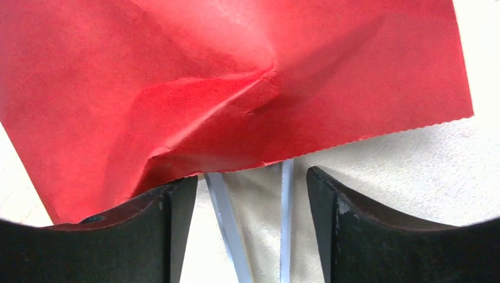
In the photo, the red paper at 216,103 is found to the left of the gripper.
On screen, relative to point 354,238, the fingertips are higher.
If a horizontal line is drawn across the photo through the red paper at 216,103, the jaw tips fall below it.
